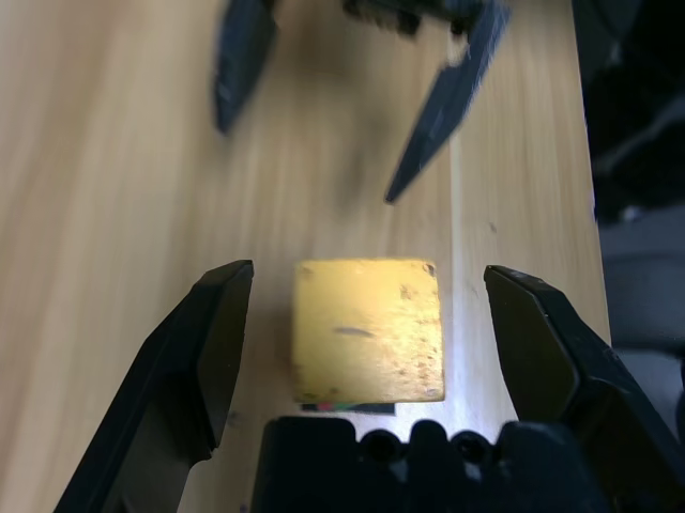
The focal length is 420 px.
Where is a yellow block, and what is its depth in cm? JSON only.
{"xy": [367, 331], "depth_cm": 10.6}
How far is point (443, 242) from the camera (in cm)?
24.3
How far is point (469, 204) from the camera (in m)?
0.25
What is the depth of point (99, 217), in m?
0.24
